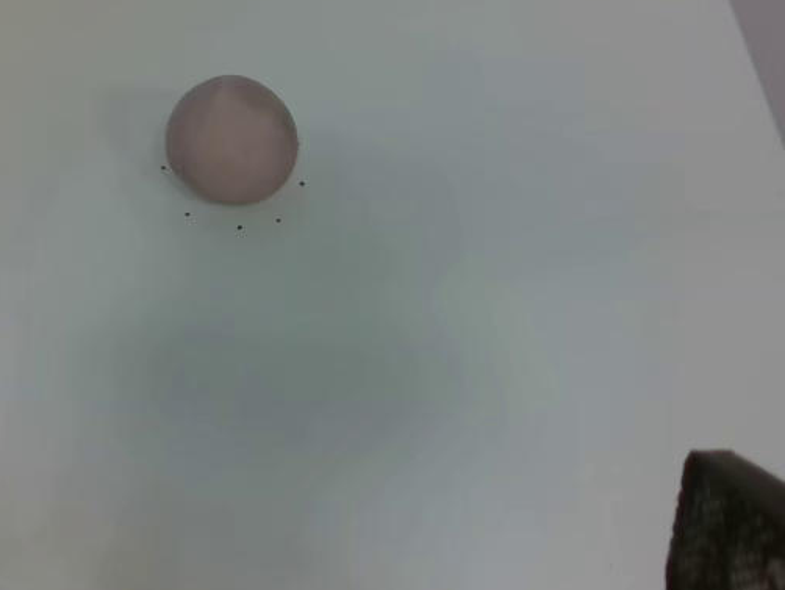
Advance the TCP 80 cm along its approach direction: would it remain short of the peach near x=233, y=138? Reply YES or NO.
NO.

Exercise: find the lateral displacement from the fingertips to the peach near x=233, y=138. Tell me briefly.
Maybe 2.6 cm left.

